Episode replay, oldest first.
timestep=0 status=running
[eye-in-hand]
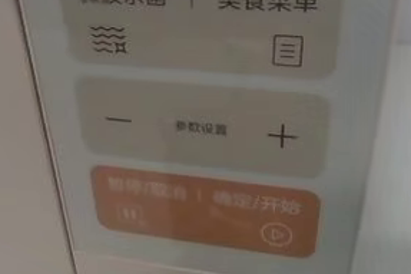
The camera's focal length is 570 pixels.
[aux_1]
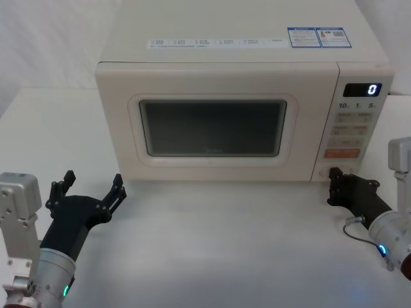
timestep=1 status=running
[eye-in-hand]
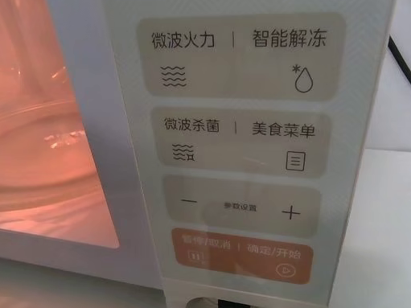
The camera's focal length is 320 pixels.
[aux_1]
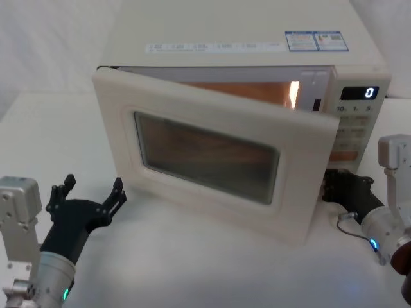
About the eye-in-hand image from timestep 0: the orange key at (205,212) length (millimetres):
58
